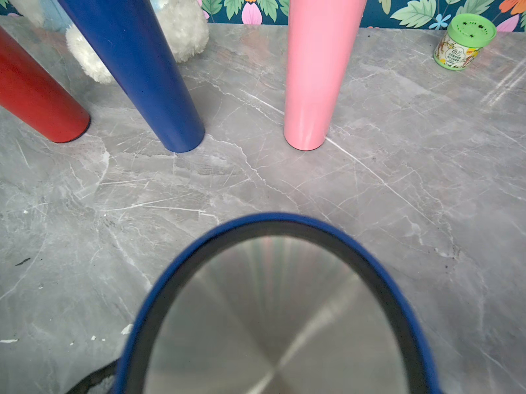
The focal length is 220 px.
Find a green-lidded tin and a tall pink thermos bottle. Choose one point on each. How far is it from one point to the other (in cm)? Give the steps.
Green-lidded tin: pixel (470, 34), depth ≈ 33.9 cm
Tall pink thermos bottle: pixel (323, 28), depth ≈ 17.2 cm
Offset across the image ≈ 28.7 cm
Depth offset = 33.9 - 17.2 = 16.7 cm
Total distance = √(offset across the image² + depth offset²) = √(28.7² + 16.7²) = 33.2 cm
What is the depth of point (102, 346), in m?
0.23
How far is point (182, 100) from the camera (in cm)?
26.0
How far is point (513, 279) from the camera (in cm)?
24.8
